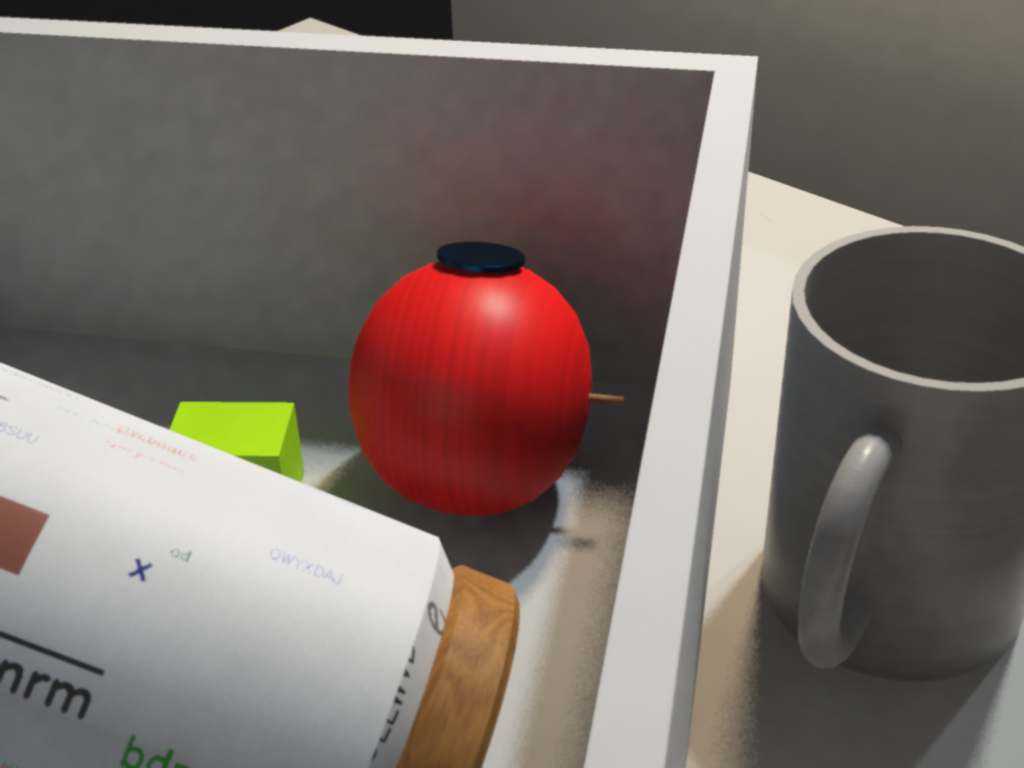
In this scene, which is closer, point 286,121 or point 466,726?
point 466,726

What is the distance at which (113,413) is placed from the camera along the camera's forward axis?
0.909 feet

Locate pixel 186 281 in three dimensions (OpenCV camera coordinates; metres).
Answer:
(-0.115, -0.036, 0.490)

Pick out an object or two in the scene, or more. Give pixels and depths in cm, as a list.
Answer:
- mug [929, 446]: 32.6 cm

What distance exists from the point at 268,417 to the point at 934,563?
0.199m

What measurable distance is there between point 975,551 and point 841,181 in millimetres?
412

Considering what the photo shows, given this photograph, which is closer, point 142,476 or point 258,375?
point 142,476

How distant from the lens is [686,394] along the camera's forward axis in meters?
0.280

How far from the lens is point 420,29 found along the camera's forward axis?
260.7 cm

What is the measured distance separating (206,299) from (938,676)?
276 mm

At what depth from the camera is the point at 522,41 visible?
2.739 ft

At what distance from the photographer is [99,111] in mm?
455

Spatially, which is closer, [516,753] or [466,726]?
[466,726]

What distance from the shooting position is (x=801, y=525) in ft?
1.199

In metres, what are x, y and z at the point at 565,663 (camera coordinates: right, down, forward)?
(0.015, 0.076, 0.378)

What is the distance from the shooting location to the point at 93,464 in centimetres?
25.7

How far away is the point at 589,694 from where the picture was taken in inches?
14.52

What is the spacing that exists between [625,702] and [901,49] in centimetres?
52.5
